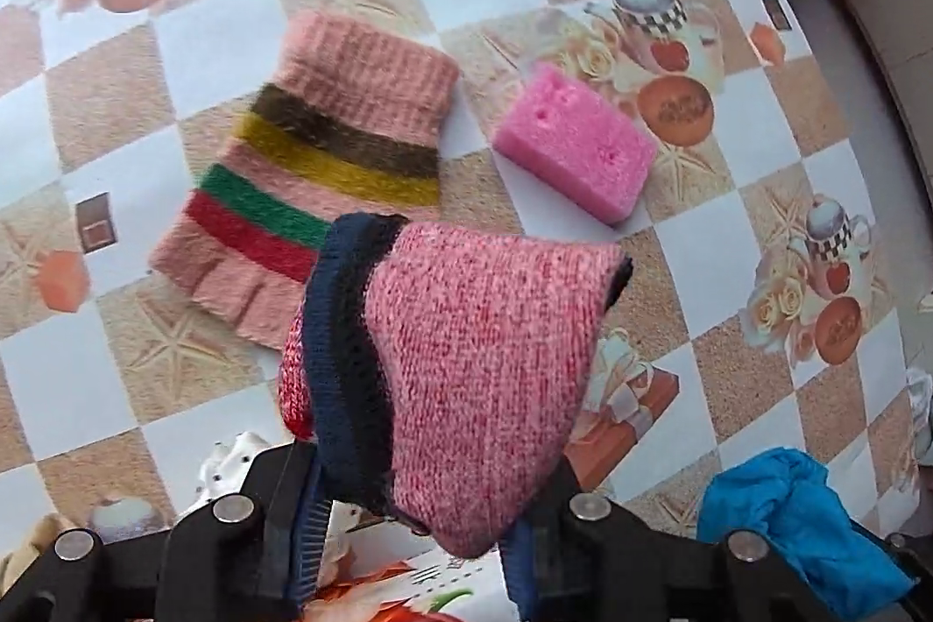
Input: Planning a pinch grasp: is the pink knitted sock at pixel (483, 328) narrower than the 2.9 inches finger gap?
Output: yes
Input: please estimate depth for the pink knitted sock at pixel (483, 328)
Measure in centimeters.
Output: 7.6 centimeters
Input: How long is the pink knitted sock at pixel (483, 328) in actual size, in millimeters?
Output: 47 millimeters
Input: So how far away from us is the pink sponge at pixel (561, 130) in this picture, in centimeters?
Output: 22.5 centimeters
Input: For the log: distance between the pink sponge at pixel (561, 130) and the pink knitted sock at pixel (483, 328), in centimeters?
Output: 17.4 centimeters
